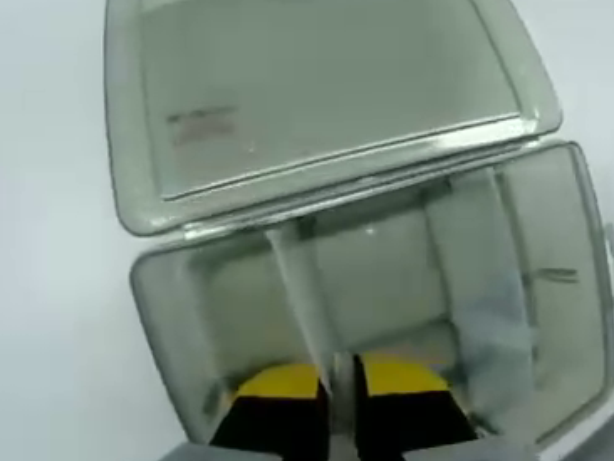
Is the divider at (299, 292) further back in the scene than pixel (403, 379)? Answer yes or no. Yes
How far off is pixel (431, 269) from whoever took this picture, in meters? About 0.147 m
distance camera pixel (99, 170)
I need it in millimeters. About 136 mm
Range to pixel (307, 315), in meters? About 0.141 m
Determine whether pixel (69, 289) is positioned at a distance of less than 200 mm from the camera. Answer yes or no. Yes
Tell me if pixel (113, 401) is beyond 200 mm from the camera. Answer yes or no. No
